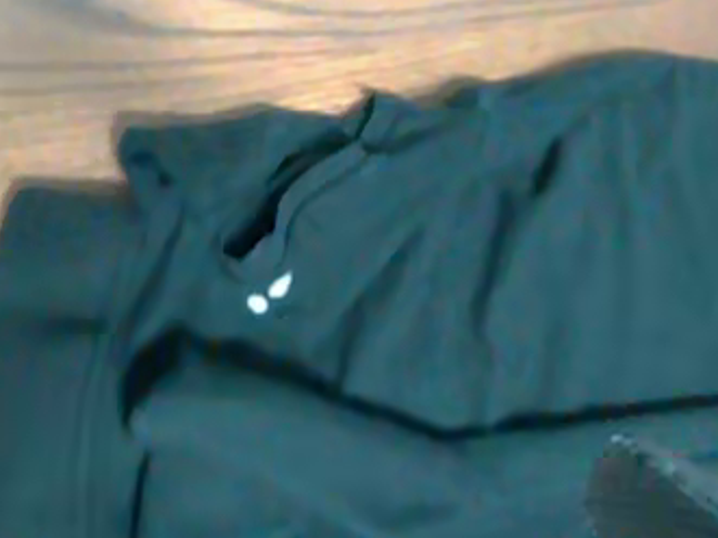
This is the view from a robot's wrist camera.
the dark fabric at (413, 291) camera distance (centimetres) ... 38
sideways alignment to the dark fabric at (413, 291) (centimetres) ... right 8
